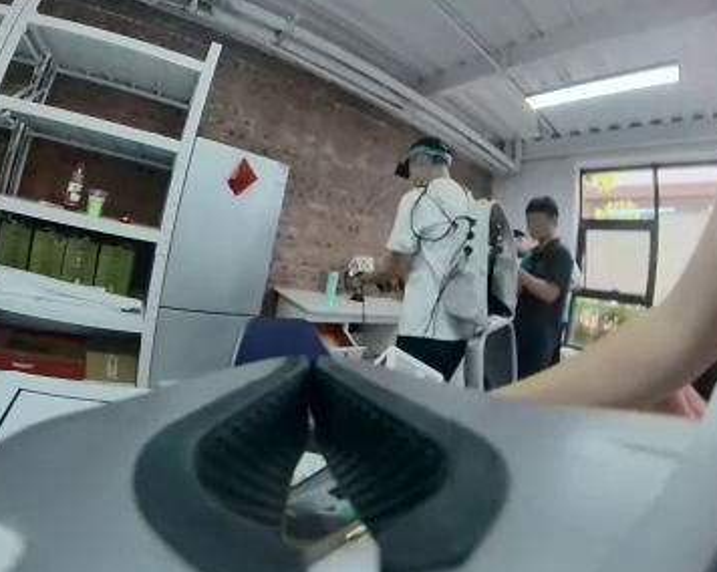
Looking through the camera, the spot at pixel (331, 164) is about 2.3 m away.
A straight line from the spot at pixel (266, 139) to the spot at pixel (192, 319) would be 1.4 m long.
The estimated depth of the spot at pixel (266, 139) from the camera is 1.9 m.
The spot at pixel (583, 168) is at a depth of 3.2 m.
The distance between the lens and the spot at pixel (309, 293) is 2.3 m.
